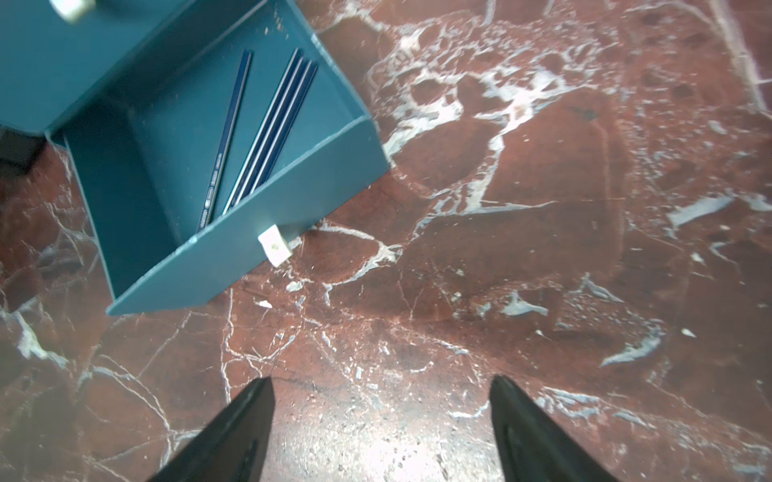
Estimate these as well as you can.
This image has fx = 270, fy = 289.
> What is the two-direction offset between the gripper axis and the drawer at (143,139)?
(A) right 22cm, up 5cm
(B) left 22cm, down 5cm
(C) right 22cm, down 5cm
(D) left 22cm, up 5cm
(D) left 22cm, up 5cm
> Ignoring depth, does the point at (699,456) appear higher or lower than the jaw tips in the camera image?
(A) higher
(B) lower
(B) lower
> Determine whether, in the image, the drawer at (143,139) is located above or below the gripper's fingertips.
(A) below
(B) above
(B) above
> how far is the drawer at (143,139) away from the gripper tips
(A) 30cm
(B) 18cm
(A) 30cm
